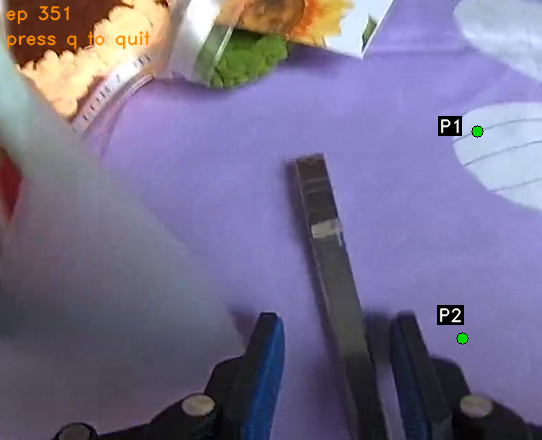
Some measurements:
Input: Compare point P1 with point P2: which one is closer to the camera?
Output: point P2
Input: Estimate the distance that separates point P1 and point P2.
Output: 8 cm
